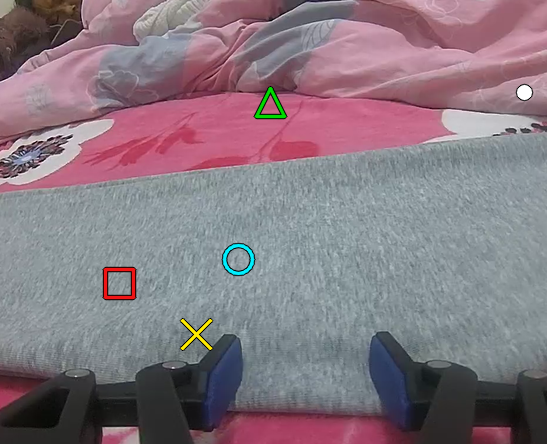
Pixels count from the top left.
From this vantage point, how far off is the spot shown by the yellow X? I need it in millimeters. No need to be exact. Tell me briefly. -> Estimated at 158 mm.
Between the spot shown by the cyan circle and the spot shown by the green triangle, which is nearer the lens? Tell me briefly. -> The spot shown by the cyan circle, it seems.
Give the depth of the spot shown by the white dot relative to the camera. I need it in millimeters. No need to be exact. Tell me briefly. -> Somewhere near 357 mm.
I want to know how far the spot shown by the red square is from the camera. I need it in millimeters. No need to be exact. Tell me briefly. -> It's roughly 215 mm from the lens.
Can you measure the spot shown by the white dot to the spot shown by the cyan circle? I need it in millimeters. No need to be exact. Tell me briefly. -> Straight line: 322 mm.
